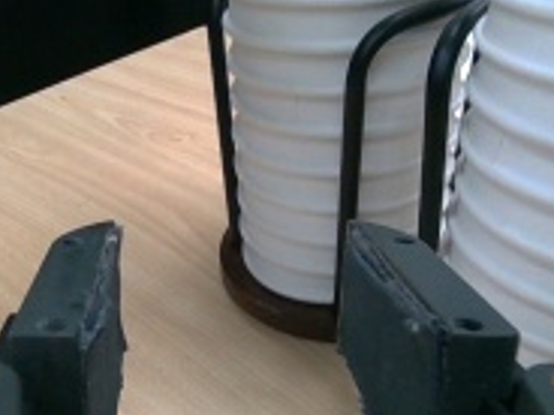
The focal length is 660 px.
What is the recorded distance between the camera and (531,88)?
0.162m

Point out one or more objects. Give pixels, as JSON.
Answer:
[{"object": "wire holder", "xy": [359, 103]}]

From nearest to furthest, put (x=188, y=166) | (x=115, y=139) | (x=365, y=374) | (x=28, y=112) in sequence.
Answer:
(x=365, y=374), (x=188, y=166), (x=115, y=139), (x=28, y=112)

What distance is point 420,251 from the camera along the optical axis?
0.097 m

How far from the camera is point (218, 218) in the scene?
0.348 meters

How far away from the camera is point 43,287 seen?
8.1cm

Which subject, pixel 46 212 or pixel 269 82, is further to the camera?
pixel 46 212

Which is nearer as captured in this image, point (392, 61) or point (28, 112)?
point (392, 61)

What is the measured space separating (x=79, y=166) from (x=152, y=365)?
7.36 inches

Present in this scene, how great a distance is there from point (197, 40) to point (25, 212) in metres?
0.290

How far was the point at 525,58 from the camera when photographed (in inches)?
6.32

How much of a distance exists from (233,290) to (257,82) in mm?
97

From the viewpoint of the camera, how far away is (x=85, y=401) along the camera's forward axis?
2.83 inches

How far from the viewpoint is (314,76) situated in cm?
21.7

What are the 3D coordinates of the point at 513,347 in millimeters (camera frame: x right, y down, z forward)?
(25, 15, 76)

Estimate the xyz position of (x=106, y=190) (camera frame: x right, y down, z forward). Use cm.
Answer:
(-10.0, -1.0, 37.5)

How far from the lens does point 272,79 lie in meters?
0.225

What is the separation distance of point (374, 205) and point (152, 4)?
1.324 m
